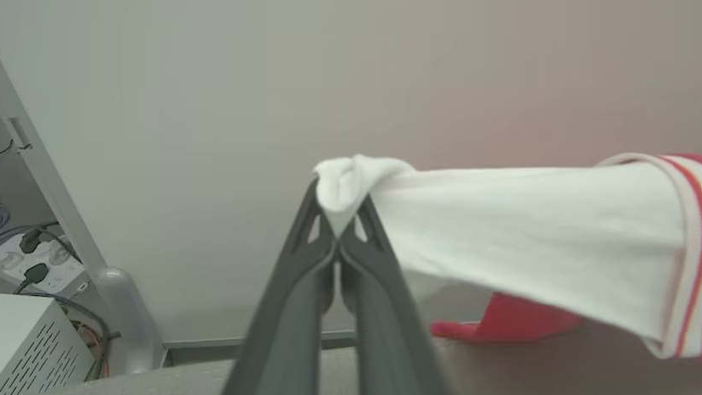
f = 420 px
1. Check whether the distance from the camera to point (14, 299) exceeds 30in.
no
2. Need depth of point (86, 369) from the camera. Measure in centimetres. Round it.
62cm
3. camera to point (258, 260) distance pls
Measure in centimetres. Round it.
48cm
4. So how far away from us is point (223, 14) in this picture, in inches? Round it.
12in
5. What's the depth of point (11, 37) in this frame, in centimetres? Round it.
30cm
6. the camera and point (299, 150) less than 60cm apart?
yes
